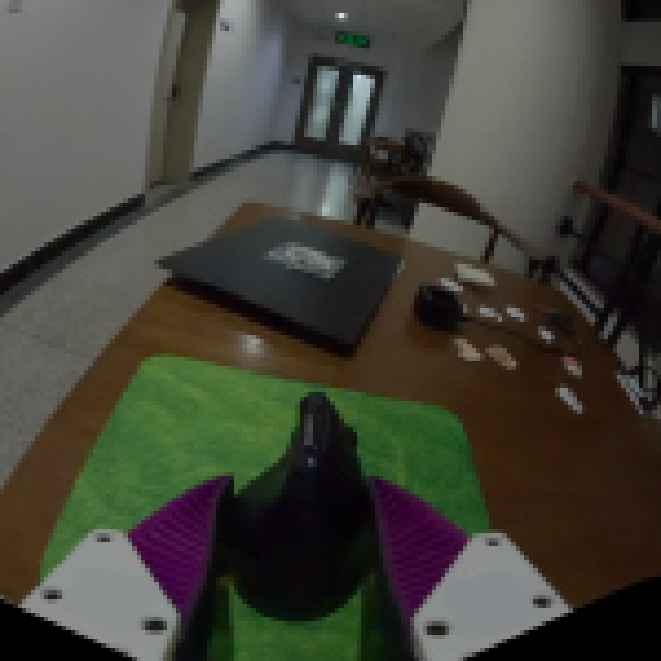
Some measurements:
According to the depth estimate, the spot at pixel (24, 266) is 4.7 feet from the camera.
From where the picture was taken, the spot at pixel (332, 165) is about 20.3 feet away.
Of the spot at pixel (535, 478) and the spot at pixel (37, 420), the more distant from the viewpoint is the spot at pixel (37, 420).
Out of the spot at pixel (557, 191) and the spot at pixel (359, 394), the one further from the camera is the spot at pixel (557, 191).
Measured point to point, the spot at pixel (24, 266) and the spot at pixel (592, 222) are 19.9 feet apart.
